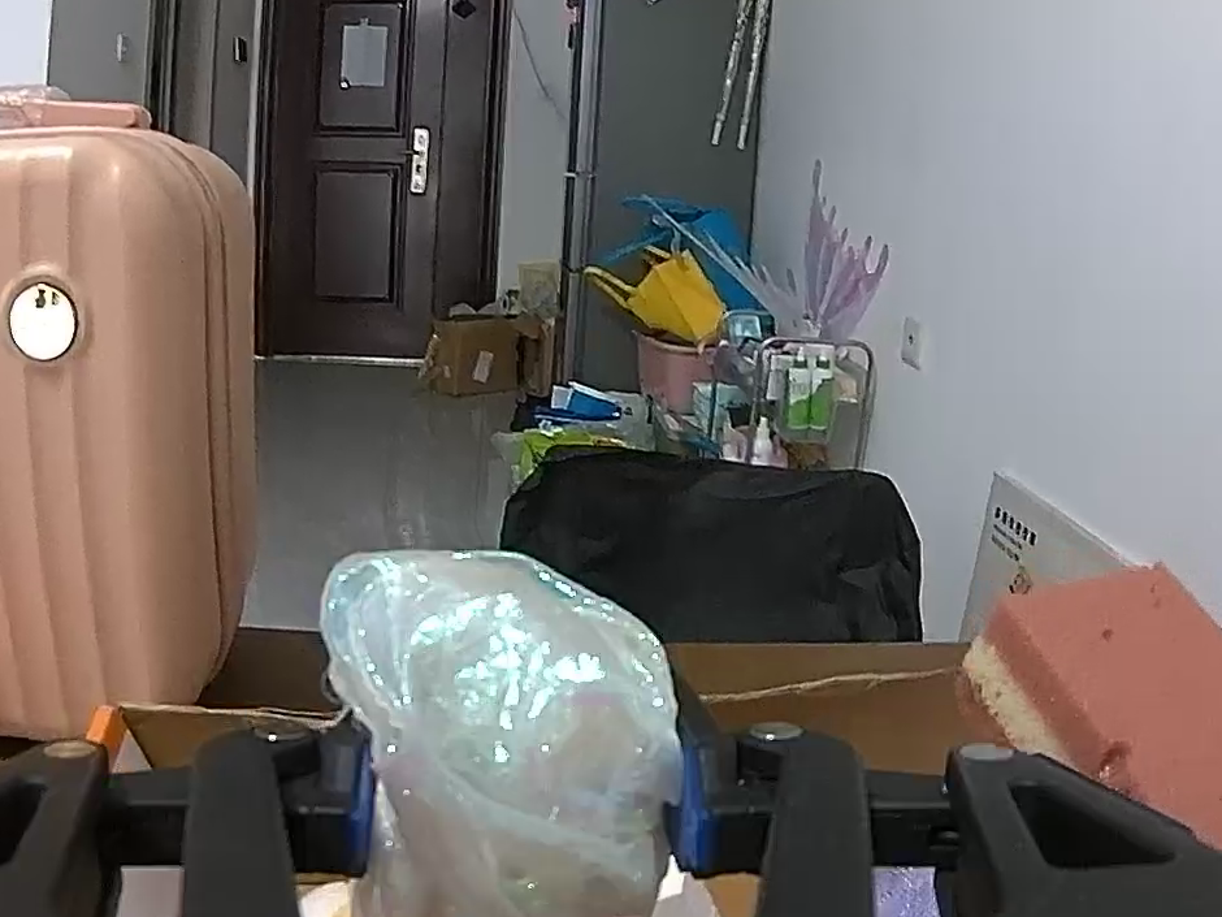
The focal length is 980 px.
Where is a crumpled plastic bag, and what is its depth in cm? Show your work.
Location: (499, 726)
Edge pixels: (372, 755), (680, 747)
Size in the image = √((680 - 372)² + (755 - 747)²) = 308 px
Real size ≈ 3.7 cm
Distance = focal length × real size / size in the image = 980 × 3.7 / 308 = 11.8 cm
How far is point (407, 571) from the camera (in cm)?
12.4
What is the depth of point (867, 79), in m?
1.916
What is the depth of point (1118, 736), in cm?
16.4
